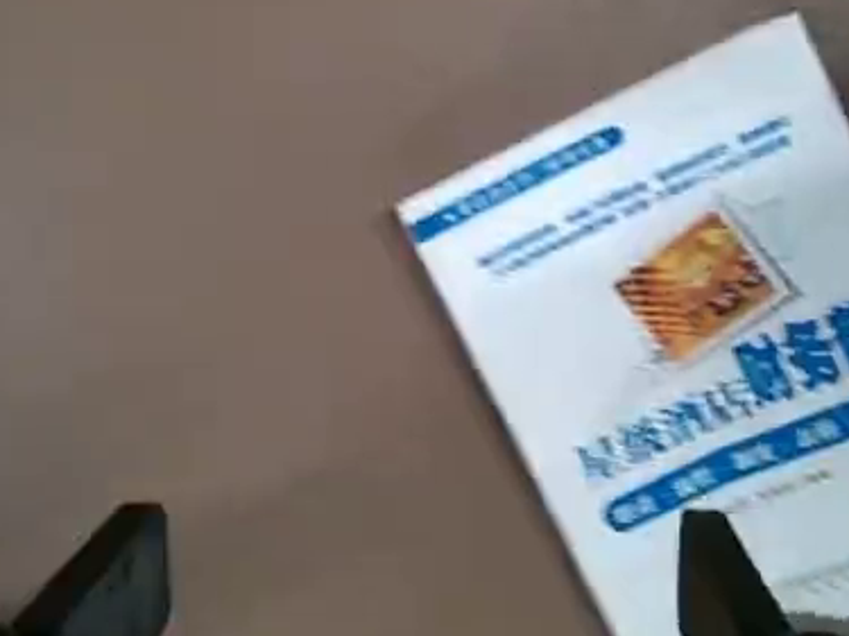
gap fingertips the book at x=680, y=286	0.209 meters
